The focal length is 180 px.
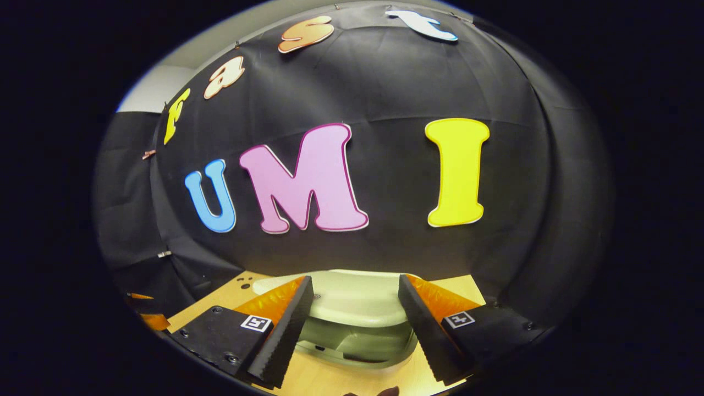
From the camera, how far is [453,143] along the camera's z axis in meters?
0.33

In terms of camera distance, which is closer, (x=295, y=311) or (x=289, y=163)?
(x=295, y=311)

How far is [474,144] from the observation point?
0.31 m

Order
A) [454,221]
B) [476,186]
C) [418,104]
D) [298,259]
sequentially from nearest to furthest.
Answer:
1. [418,104]
2. [476,186]
3. [454,221]
4. [298,259]

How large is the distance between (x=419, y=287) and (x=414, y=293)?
15mm

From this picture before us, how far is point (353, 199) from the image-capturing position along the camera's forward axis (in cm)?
43.1

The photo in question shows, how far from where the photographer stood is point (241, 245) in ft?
1.97

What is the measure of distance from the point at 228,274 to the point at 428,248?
3.238ft

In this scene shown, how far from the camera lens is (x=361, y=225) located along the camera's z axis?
1.501 feet

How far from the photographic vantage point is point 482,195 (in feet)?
1.18

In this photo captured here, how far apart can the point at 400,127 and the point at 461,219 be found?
30.2cm

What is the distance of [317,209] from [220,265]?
0.76 meters

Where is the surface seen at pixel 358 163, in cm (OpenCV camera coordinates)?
(1.3, -10.5, 39.6)

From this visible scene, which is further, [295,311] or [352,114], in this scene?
[352,114]

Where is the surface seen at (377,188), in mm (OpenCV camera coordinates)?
(57, -41, 410)

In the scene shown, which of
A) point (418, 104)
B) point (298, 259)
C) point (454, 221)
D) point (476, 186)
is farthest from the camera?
point (298, 259)

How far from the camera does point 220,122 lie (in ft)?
1.37

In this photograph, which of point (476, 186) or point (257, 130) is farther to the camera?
point (257, 130)

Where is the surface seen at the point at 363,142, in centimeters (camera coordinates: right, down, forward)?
(2.3, -15.8, 37.6)

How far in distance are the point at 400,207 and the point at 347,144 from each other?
0.21 m

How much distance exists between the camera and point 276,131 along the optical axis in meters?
0.41

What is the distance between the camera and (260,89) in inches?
14.54

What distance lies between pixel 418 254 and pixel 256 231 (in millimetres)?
542
